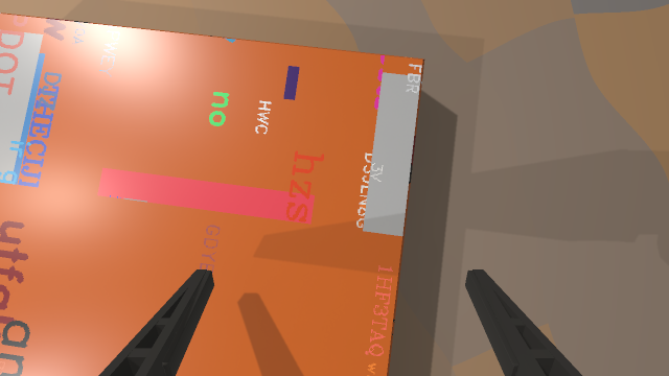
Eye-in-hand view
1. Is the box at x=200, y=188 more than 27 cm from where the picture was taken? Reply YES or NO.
NO
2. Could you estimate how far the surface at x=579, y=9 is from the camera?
The surface at x=579, y=9 sits about 17.3 cm away.
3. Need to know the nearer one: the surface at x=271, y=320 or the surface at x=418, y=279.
The surface at x=271, y=320 is nearer.
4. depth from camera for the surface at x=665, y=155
16.5 cm from the camera.
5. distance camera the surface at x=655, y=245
Maybe 16.1 cm.
